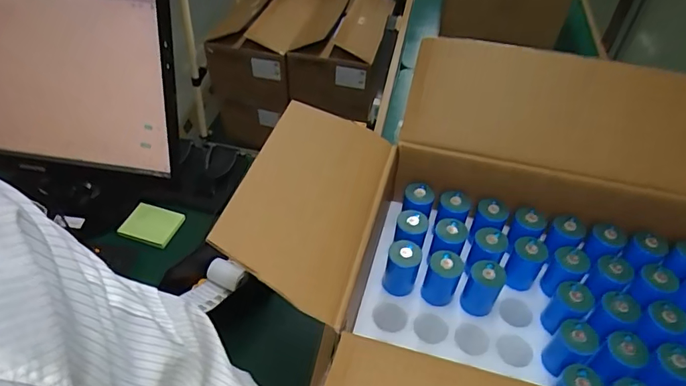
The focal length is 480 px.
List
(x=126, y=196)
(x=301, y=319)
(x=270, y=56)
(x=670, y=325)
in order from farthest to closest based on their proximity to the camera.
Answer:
(x=270, y=56) → (x=126, y=196) → (x=301, y=319) → (x=670, y=325)

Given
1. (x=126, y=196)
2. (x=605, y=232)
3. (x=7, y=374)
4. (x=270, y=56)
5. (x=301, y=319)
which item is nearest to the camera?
(x=7, y=374)

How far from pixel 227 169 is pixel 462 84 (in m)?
0.413

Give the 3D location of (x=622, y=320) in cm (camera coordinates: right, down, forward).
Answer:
(29.5, 13.4, 50.2)

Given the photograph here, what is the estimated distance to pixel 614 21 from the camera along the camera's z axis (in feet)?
3.229

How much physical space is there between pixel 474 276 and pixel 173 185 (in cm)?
53.4

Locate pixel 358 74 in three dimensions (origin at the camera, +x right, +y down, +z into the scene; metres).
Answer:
(0.048, -0.363, 1.461)

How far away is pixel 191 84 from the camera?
1.624 m

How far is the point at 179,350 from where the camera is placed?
1.059ft

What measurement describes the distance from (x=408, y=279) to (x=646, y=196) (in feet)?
0.996

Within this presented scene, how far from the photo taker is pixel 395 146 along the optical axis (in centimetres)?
58.2

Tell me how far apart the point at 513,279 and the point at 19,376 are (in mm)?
506

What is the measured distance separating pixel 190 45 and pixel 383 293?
116.5cm

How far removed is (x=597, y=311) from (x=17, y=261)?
1.702ft

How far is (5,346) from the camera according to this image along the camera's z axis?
0.201 metres

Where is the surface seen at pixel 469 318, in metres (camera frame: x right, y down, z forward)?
(0.144, 0.142, 0.540)

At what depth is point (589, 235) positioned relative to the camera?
22.48 inches

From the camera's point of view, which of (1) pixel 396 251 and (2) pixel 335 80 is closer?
(1) pixel 396 251

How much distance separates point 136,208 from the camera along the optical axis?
0.801 m

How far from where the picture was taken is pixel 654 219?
0.592 metres

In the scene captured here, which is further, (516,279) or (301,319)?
(301,319)

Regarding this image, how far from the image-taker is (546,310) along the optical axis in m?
0.536

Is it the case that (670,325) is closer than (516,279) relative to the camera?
Yes
